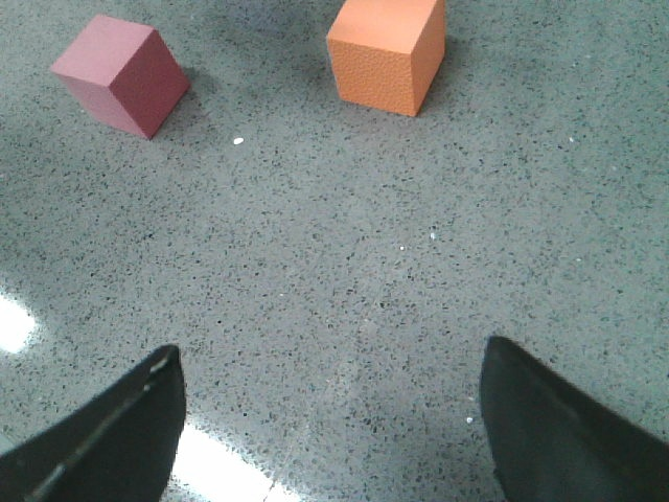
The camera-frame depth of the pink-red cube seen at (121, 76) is 36 centimetres.
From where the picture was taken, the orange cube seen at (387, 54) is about 33 centimetres away.
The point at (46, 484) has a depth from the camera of 7 centimetres.
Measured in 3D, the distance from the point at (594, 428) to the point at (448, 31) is 38 centimetres.
